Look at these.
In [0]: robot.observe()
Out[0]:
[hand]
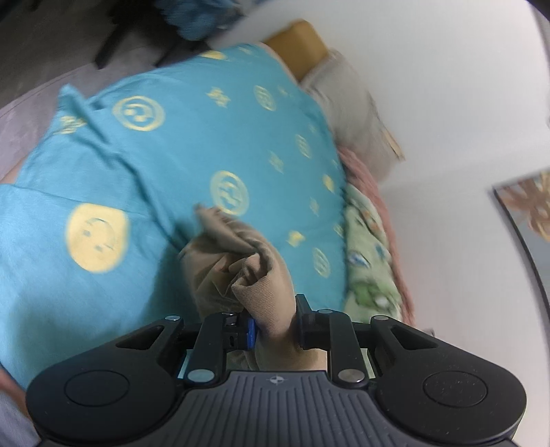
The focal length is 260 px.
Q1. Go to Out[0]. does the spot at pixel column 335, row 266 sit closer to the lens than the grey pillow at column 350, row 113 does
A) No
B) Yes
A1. B) Yes

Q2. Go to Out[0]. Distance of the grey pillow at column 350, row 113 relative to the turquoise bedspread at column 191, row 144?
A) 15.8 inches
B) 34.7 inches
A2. B) 34.7 inches

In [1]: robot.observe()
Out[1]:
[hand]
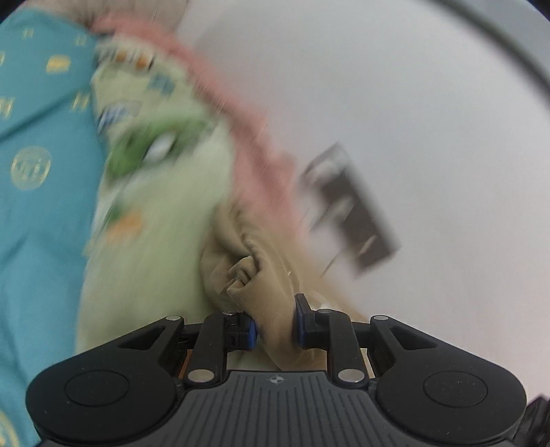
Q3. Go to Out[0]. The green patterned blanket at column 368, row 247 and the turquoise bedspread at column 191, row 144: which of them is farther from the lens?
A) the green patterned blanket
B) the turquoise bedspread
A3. A) the green patterned blanket

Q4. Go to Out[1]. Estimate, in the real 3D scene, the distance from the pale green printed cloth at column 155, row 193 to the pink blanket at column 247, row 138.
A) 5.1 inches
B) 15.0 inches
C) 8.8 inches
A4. C) 8.8 inches

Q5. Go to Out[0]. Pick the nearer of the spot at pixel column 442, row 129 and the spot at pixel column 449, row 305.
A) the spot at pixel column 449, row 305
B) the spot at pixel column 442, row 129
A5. A) the spot at pixel column 449, row 305

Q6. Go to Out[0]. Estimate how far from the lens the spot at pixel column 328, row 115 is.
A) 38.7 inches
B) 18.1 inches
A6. A) 38.7 inches

